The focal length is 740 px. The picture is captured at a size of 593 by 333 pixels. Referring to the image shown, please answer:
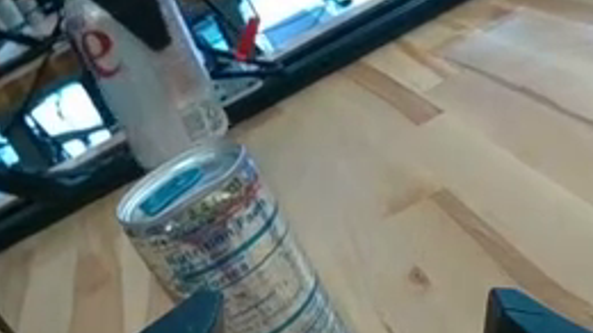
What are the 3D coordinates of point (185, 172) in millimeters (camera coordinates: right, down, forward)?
(-39, 2, 264)

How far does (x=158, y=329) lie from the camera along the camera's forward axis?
90mm

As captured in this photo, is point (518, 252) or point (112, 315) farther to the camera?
point (112, 315)

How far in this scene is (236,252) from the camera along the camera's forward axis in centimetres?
24.5

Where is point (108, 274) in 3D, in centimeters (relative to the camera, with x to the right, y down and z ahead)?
(-14.2, 8.3, 56.2)

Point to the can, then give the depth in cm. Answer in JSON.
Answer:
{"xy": [131, 60], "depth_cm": 44.2}

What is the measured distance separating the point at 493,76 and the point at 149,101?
0.26 meters

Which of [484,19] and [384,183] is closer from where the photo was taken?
[384,183]

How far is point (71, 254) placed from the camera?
63.1 cm

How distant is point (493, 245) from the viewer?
38.4 cm

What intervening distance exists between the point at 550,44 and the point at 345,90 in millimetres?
187

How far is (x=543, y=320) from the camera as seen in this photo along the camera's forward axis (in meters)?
0.09

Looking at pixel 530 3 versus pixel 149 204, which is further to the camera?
pixel 530 3

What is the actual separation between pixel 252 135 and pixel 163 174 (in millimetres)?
406

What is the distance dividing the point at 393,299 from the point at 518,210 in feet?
0.28

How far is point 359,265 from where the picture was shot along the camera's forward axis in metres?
0.42

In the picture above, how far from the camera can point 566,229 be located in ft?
1.21

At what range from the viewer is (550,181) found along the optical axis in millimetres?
411
